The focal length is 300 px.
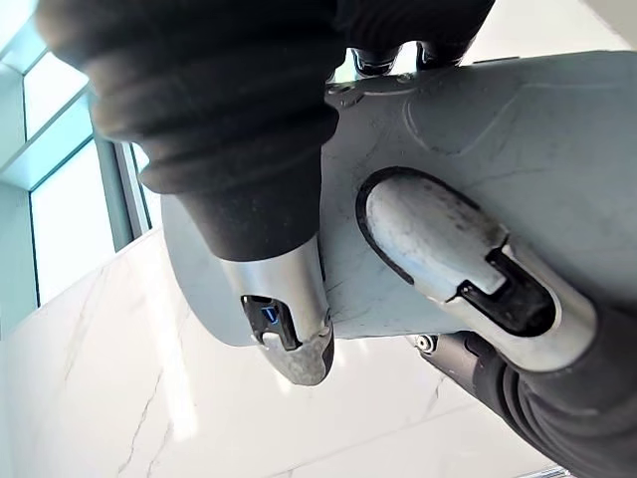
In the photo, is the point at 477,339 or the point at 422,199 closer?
the point at 422,199

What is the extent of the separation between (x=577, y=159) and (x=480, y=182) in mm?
23

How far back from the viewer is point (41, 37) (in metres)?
0.045

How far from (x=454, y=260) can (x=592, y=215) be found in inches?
1.52

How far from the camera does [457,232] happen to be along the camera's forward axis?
0.220ft

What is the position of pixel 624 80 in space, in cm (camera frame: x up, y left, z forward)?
(4.2, -7.7, 7.2)

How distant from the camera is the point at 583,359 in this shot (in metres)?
0.066

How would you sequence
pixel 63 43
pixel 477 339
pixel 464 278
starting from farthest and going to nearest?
pixel 477 339 > pixel 464 278 > pixel 63 43

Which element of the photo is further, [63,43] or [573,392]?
[573,392]

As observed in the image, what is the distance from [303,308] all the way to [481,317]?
4.0 centimetres

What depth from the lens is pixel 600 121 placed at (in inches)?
2.87

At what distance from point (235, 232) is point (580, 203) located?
0.270 ft

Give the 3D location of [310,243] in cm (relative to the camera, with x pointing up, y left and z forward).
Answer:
(0.2, 0.0, 6.6)

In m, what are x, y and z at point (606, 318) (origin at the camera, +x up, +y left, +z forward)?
(-0.015, -0.067, 0.067)

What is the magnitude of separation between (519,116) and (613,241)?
0.126 feet

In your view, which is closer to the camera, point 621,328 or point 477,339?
point 621,328

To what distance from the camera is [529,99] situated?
0.258 ft

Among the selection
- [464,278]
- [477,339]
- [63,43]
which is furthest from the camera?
[477,339]

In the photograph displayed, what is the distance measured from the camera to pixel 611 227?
0.071 metres

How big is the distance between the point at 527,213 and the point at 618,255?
0.88 inches

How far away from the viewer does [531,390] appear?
7.6 cm

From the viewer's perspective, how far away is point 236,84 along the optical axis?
0.164 ft

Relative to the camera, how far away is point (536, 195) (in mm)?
76
